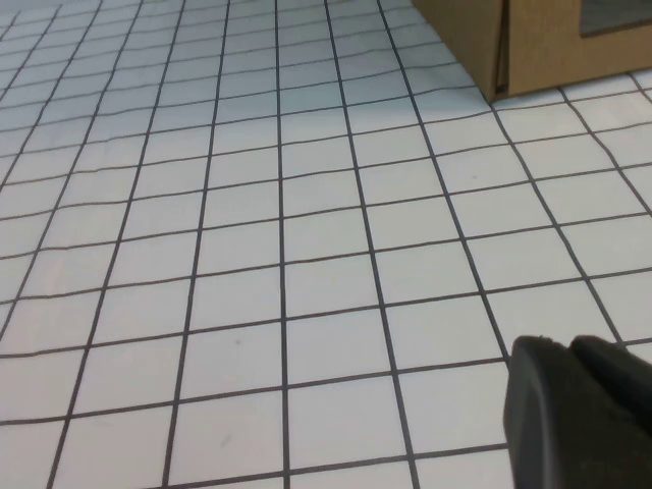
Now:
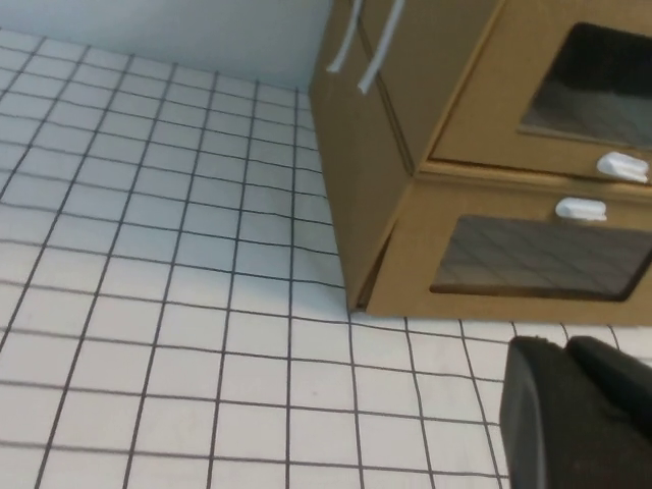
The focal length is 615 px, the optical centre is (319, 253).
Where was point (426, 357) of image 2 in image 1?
[601, 117]
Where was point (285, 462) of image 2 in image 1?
[460, 239]
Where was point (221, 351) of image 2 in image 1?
[354, 168]
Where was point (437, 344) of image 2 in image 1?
[609, 102]
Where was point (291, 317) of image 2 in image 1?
[423, 123]
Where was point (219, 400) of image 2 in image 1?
[365, 206]
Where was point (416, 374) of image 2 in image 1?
[594, 134]
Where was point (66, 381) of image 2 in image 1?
[199, 224]
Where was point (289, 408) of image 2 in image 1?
[448, 195]
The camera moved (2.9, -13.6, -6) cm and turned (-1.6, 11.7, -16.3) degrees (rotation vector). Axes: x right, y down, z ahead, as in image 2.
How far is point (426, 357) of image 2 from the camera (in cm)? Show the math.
Same point in image 1: (601, 117)
Lens distortion: small
With the camera's turn undone = (601, 117) rotated by (1.6, -11.7, 16.3) degrees = (489, 172)
Disparity in y = 172 - 357 = -185 px
Pixels from centre = 172 - 253 = -81 px
Depth = (focal length * move down - pixels from centre * move ahead) / disparity = (615 * (-13.6) - (-81) * (-6)) / (-185) = (-8364 - 486) / (-185) = -8850 / (-185) = 47.8 cm
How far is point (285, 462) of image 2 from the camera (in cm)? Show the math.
Same point in image 1: (460, 239)
Lens distortion: small
With the camera's turn undone = (460, 239) rotated by (1.6, -11.7, 16.3) degrees = (334, 244)
Disparity in y = 244 - 462 = -218 px
Pixels from centre = 244 - 253 = -9 px
Depth = (focal length * move down - pixels from centre * move ahead) / disparity = (615 * (-13.6) - (-9) * (-6)) / (-218) = (-8364 - 54) / (-218) = -8418 / (-218) = 38.6 cm
